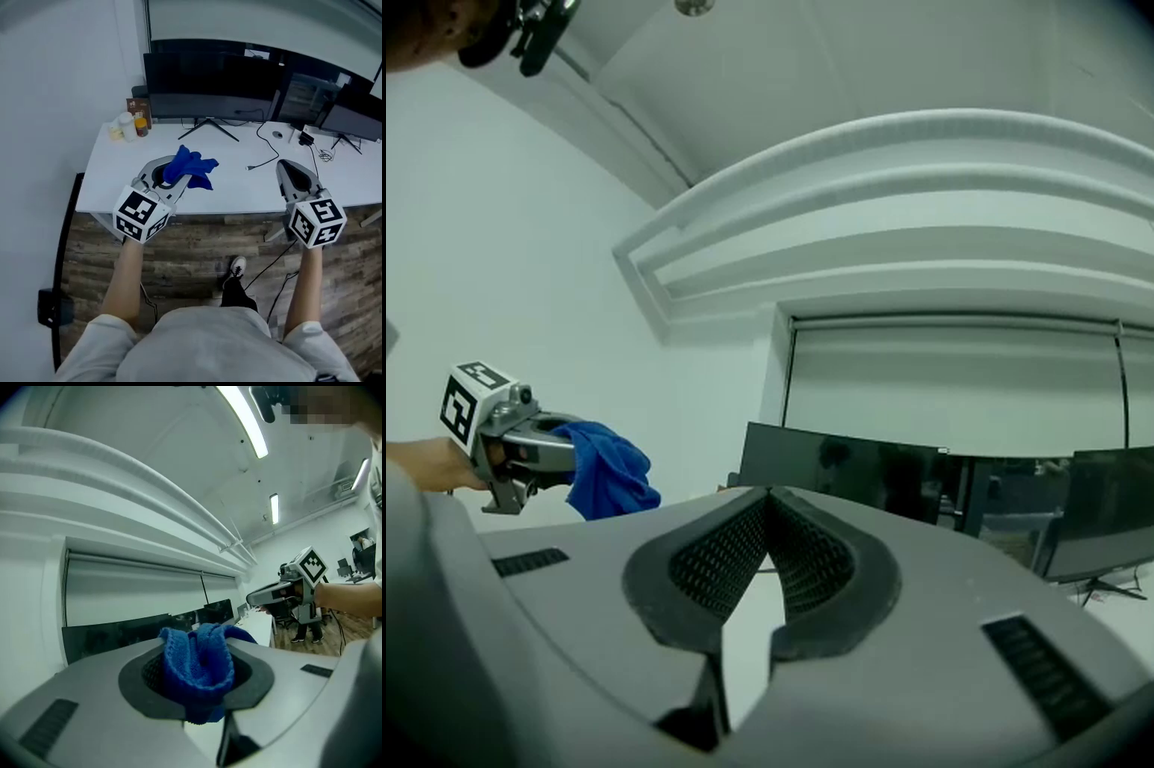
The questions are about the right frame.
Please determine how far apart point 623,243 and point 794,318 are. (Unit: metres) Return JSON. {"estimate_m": 1.069}
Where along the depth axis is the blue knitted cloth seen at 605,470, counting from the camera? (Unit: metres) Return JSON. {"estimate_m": 0.170}
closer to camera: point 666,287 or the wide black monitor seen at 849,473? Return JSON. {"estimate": "wide black monitor seen at 849,473"}
